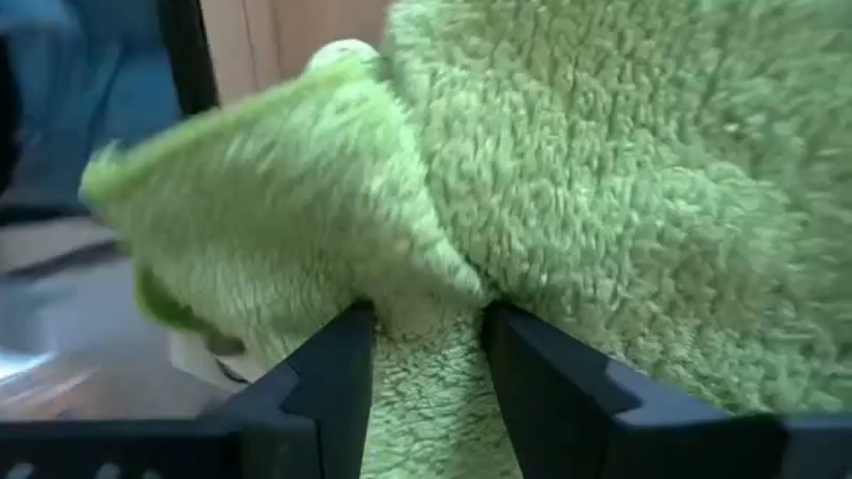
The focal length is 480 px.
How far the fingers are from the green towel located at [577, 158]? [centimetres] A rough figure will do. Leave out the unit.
5
